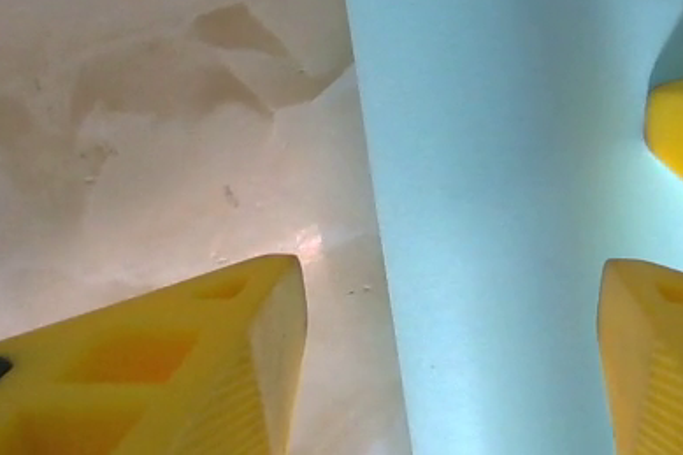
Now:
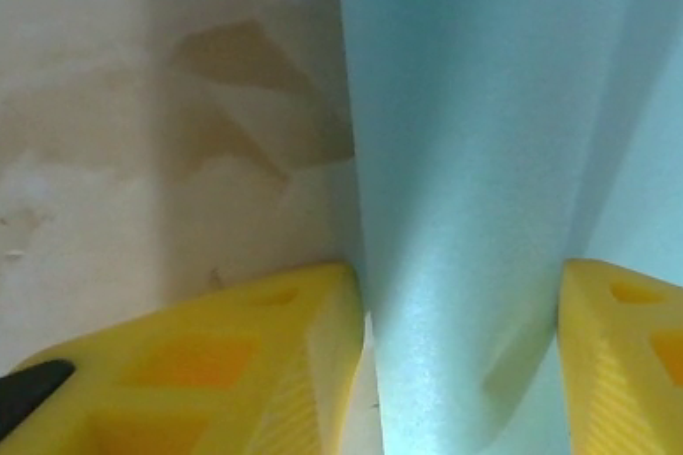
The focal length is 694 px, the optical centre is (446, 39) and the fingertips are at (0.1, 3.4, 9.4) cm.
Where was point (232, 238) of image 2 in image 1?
[238, 162]
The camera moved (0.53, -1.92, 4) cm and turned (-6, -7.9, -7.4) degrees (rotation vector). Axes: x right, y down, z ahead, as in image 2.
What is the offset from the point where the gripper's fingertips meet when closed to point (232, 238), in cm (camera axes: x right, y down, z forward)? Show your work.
Same point in image 1: (238, 162)
Lens distortion: small
Without the rotation = (238, 162) rotated by (6, 7.9, 7.4) degrees = (331, 65)
Shift in y = 65 - 238 = -173 px
Pixels from centre = 65 - 39 = 26 px
Depth = (focal length * move down - pixels from centre * move ahead) / shift = (694 * (-1.92) - 26 * 4) / (-173) = (-1332.48 - 104) / (-173) = -1436.48 / (-173) = 8.3 cm
Right of the camera = (x - centre x) * depth / focal length = (232 - 446) * 8.3 / 694 = -2.6 cm
Down from the camera = (y - centre y) * depth / focal length = (238 - 39) * 8.3 / 694 = 2.4 cm
Offset = (right, down, depth) - fingertips = (-2.6, 2.4, 8.3) - (0.1, 3.4, 9.4) = (-2.7, -1.0, -1.1) cm
Between the fingers? maybe
